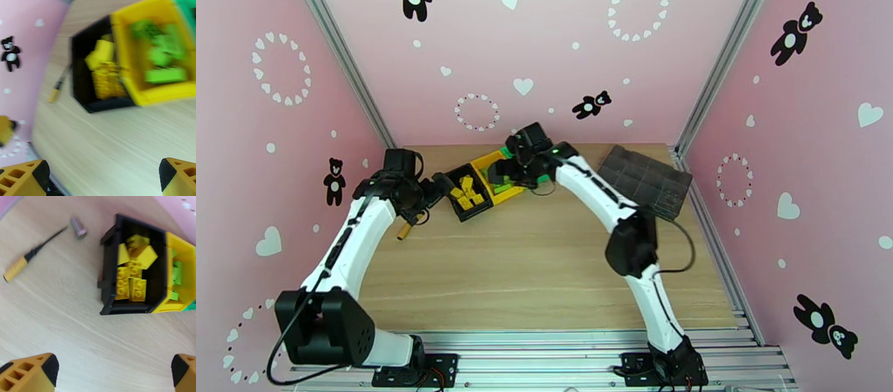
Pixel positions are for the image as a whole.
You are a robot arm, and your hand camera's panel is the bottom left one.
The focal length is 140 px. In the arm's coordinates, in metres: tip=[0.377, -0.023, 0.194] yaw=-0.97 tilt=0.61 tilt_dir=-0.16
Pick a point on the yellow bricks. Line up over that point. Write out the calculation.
Yellow bricks: pixel (134, 276)
Going straight down, the gripper lands at: (73, 316)
Offset right in the picture ≈ 0.124 m
Offset up in the picture ≈ 0.081 m
Picture right, in the arm's axes = (cos(yaw), sin(yaw)) = (cos(-0.97), sin(-0.97)) = (0.565, -0.825)
Picture up, in the arm's axes = (-sin(yaw), cos(yaw)) = (0.825, 0.565)
Move = offset right * picture right + offset up * picture up = 0.124 * (0.565, -0.825) + 0.081 * (0.825, 0.565) = (0.137, -0.057) m
Target = tip + move = (0.377, -0.023) + (0.137, -0.057) = (0.514, -0.080) m
Length of the move = sqrt(0.137^2 + (-0.057)^2) = 0.148 m
Lined up to begin with (within 0.02 m)? 0.148 >= 0.02, so no
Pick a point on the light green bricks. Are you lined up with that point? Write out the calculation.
Light green bricks: pixel (176, 271)
Going straight down, the gripper lands at: (73, 316)
Offset right in the picture ≈ 0.248 m
Offset up in the picture ≈ 0.102 m
Picture right, in the arm's axes = (cos(yaw), sin(yaw)) = (cos(-0.97), sin(-0.97)) = (0.565, -0.825)
Picture up, in the arm's axes = (-sin(yaw), cos(yaw)) = (0.825, 0.565)
Move = offset right * picture right + offset up * picture up = 0.248 * (0.565, -0.825) + 0.102 * (0.825, 0.565) = (0.224, -0.147) m
Target = tip + move = (0.377, -0.023) + (0.224, -0.147) = (0.601, -0.170) m
Length of the move = sqrt(0.224^2 + (-0.147)^2) = 0.268 m
Lined up (within 0.02 m)? 0.268 >= 0.02, so no
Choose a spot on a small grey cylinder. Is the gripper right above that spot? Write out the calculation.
Small grey cylinder: pixel (78, 227)
Going straight down, the gripper lands at: (73, 316)
Offset right in the picture ≈ 0.002 m
Offset up in the picture ≈ 0.176 m
Picture right, in the arm's axes = (cos(yaw), sin(yaw)) = (cos(-0.97), sin(-0.97)) = (0.565, -0.825)
Picture up, in the arm's axes = (-sin(yaw), cos(yaw)) = (0.825, 0.565)
Move = offset right * picture right + offset up * picture up = 0.002 * (0.565, -0.825) + 0.176 * (0.825, 0.565) = (0.146, 0.098) m
Target = tip + move = (0.377, -0.023) + (0.146, 0.098) = (0.523, 0.075) m
Length of the move = sqrt(0.146^2 + 0.098^2) = 0.176 m
Lined up (within 0.02 m)? 0.176 >= 0.02, so no
